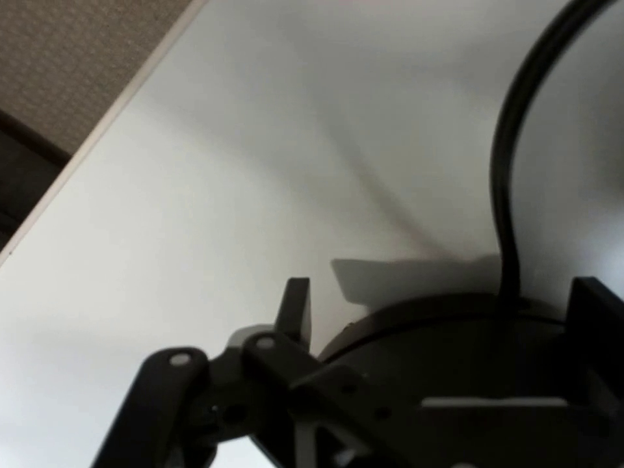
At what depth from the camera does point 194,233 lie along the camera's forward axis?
0.167 m

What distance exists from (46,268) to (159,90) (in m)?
0.092

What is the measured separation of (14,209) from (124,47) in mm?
356

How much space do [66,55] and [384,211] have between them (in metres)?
0.977

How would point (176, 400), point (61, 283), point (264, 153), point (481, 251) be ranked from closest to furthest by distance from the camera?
point (176, 400) < point (264, 153) < point (481, 251) < point (61, 283)

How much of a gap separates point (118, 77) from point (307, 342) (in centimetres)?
95.9

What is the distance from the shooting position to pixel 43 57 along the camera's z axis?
0.948m

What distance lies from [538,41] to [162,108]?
0.330ft

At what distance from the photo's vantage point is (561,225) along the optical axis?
155mm

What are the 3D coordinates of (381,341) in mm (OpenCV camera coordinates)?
(25, 38, 167)

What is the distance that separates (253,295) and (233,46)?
0.097 m

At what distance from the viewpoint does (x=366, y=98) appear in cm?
13.0

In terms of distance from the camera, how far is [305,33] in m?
0.119

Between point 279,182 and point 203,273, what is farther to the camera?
point 203,273

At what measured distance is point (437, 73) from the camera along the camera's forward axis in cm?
12.3

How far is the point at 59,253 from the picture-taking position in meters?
0.178

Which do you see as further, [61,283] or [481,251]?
[61,283]

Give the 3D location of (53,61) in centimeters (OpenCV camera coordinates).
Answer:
(-48.7, -32.7, 95.1)

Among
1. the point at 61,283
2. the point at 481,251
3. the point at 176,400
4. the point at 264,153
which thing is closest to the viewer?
the point at 176,400

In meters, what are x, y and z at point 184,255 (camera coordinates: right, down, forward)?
(-0.045, 0.008, 0.175)

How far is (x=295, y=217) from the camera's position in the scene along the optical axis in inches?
6.30

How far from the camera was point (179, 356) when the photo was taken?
0.109 meters
